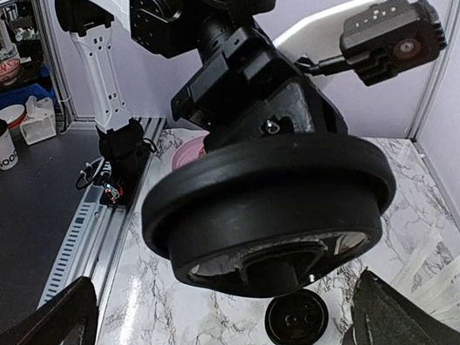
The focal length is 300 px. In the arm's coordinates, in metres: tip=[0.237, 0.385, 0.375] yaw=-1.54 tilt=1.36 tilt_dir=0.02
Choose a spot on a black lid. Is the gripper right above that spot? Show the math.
Black lid: at (296, 317)
Spot straight below the gripper: (226, 297)
Gap right in the picture ~ 0.114 m
Gap up in the picture ~ 0.101 m, after correcting for the viewing angle (in raw pixels, the point is below the landing spot)
Picture right, in the arm's axes = (cos(yaw), sin(yaw)) = (cos(-1.54), sin(-1.54)) = (0.031, -1.000)
Picture up, in the arm's axes = (-sin(yaw), cos(yaw)) = (1.000, 0.031)
Move = gap right * picture right + gap up * picture up = 0.114 * (0.031, -1.000) + 0.101 * (1.000, 0.031) = (0.105, -0.111) m
New position = tip + move = (0.237, 0.385) + (0.105, -0.111) = (0.342, 0.274) m
Length of the move = sqrt(0.105**2 + (-0.111)**2) = 0.153 m
Lined up (within 0.02 m)? 0.153 >= 0.02, so no
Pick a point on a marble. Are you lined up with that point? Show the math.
Marble: at (153, 312)
Spot straight below the gripper: (226, 297)
Gap right in the picture ~ -0.099 m
Gap up in the picture ~ 0.122 m, after correcting for the viewing angle (in raw pixels, the point is below the landing spot)
Picture right, in the arm's axes = (cos(yaw), sin(yaw)) = (cos(-1.54), sin(-1.54)) = (0.031, -1.000)
Picture up, in the arm's axes = (-sin(yaw), cos(yaw)) = (1.000, 0.031)
Move = gap right * picture right + gap up * picture up = -0.099 * (0.031, -1.000) + 0.122 * (1.000, 0.031) = (0.119, 0.103) m
New position = tip + move = (0.237, 0.385) + (0.119, 0.103) = (0.356, 0.488) m
Length of the move = sqrt(0.119**2 + 0.103**2) = 0.157 m
Lined up (within 0.02 m)? 0.157 >= 0.02, so no
